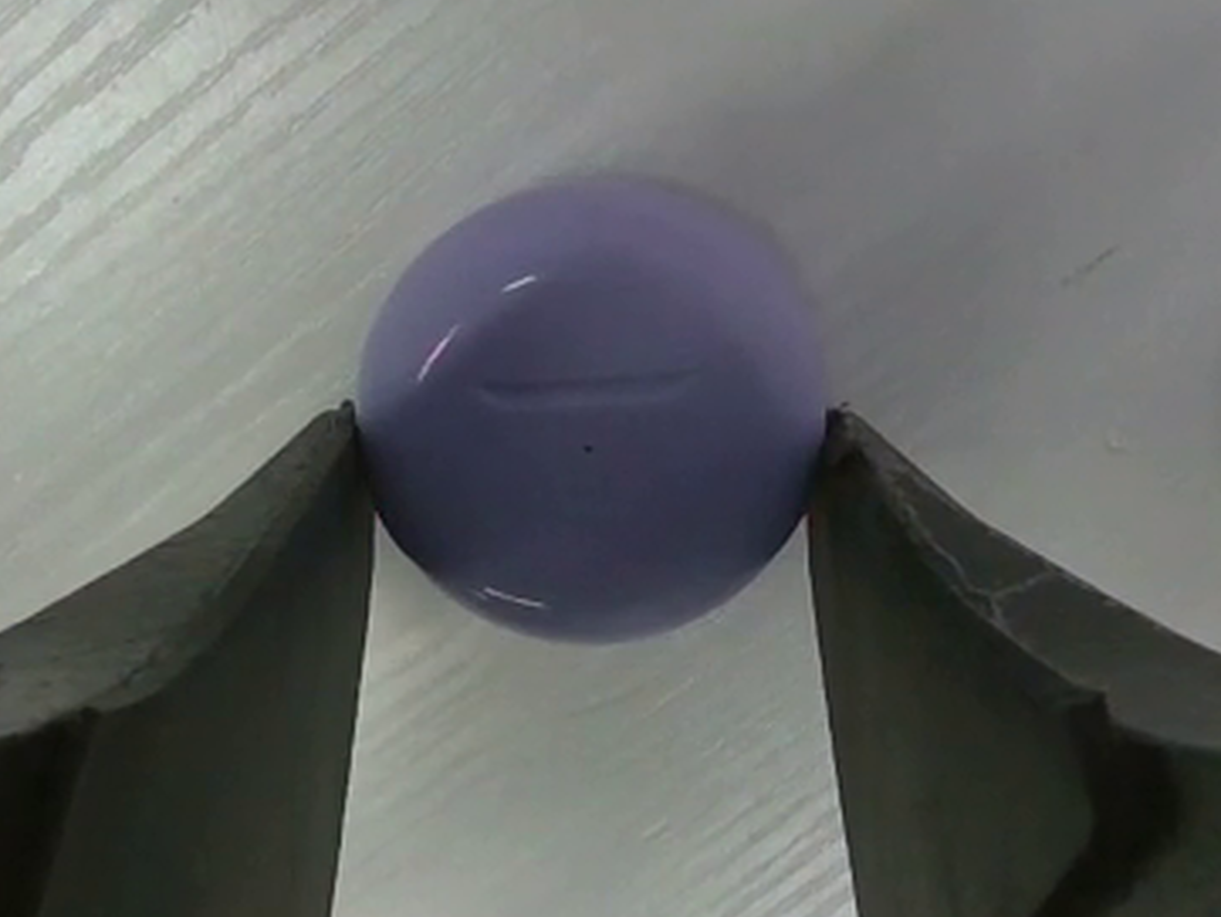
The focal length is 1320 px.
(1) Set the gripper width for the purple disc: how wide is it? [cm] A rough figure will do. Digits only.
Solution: 5
